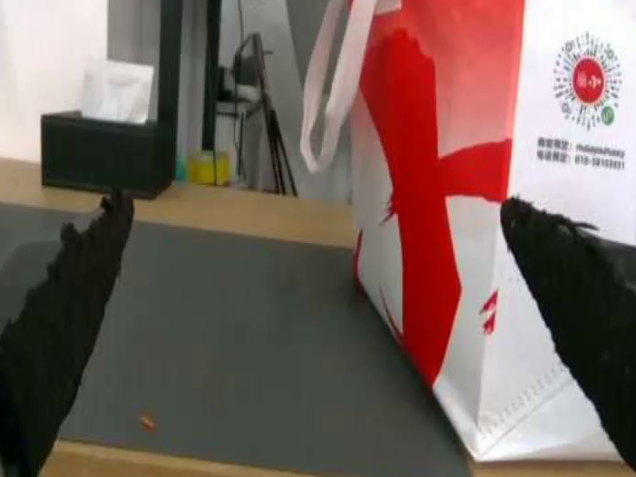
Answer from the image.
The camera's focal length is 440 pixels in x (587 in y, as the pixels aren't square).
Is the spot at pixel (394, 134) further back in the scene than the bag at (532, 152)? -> Yes
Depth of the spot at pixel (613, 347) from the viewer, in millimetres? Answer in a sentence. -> The spot at pixel (613, 347) lies at roughly 90 millimetres from the camera.
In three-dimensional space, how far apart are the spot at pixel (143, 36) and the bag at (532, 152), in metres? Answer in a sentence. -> The spot at pixel (143, 36) and the bag at (532, 152) sit about 0.965 metres from each other.
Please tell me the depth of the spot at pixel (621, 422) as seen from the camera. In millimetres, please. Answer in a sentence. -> The spot at pixel (621, 422) sits 90 millimetres from the camera.
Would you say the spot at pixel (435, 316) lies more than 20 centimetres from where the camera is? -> Yes
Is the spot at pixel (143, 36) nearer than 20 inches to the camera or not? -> No
